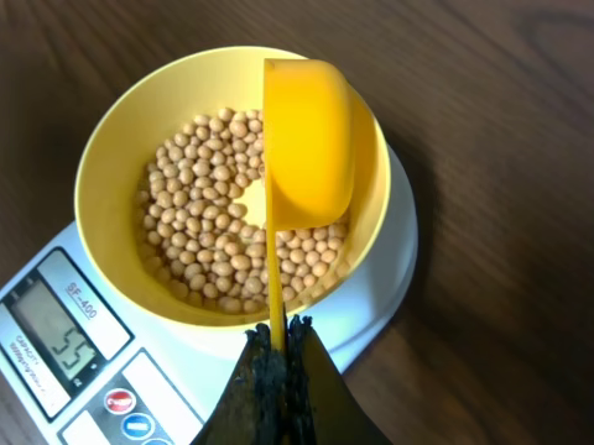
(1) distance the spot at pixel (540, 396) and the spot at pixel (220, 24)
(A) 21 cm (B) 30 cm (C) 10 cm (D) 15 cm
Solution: B
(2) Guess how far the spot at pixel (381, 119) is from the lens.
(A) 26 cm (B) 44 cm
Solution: A
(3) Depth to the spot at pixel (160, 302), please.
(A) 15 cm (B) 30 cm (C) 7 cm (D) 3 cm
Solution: A
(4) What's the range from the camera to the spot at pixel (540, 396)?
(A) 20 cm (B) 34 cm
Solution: A
